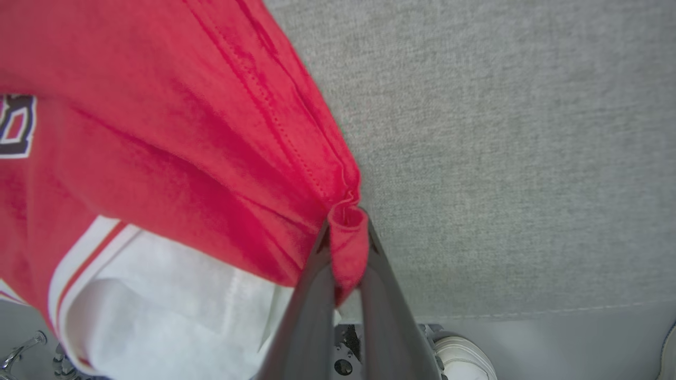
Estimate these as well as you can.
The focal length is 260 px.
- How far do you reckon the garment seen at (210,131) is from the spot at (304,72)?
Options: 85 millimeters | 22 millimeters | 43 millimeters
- 43 millimeters
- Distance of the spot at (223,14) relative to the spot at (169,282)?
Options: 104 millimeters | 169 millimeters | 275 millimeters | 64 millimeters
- 104 millimeters
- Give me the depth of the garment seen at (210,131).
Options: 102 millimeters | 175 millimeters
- 102 millimeters
